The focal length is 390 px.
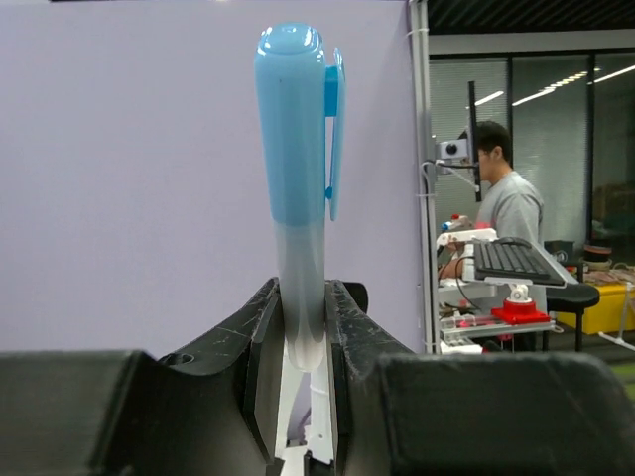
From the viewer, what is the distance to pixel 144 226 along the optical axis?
79.5cm

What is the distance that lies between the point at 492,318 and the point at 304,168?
5.153ft

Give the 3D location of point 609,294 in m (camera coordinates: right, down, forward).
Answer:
(2.519, 0.440, 3.343)

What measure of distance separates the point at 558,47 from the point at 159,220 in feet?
16.046

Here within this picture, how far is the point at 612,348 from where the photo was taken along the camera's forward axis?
3152 mm

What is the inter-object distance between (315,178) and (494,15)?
4.789 metres

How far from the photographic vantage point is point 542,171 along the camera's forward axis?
4.201 m

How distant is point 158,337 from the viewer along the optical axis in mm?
826

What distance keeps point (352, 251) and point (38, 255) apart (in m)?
0.647

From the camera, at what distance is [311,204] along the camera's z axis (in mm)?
100

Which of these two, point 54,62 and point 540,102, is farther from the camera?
point 540,102

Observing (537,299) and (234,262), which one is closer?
(234,262)

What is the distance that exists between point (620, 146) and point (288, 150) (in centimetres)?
522.8

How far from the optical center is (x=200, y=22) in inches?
29.81

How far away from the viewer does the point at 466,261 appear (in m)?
0.859

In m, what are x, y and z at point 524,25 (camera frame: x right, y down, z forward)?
(2.160, -2.312, 4.066)

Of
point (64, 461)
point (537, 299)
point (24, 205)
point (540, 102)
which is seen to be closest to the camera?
point (64, 461)

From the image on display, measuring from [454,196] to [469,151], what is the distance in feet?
9.963

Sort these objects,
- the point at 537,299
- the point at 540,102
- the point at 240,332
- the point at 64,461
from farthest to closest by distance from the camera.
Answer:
the point at 540,102
the point at 537,299
the point at 240,332
the point at 64,461

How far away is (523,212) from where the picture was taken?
149.5 centimetres

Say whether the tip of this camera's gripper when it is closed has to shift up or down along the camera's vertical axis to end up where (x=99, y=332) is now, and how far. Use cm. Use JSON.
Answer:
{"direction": "down", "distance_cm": 17.2}

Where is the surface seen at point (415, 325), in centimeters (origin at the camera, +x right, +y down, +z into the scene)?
(21.6, 18.8, 88.5)

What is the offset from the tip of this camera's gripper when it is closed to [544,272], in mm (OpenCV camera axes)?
(413, 36, 552)

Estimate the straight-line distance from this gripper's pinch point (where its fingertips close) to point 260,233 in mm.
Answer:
683

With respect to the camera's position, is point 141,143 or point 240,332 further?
point 141,143

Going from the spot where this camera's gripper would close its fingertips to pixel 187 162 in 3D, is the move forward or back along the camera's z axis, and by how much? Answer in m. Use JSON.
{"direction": "forward", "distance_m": 0.638}

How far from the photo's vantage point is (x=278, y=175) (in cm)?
9.4
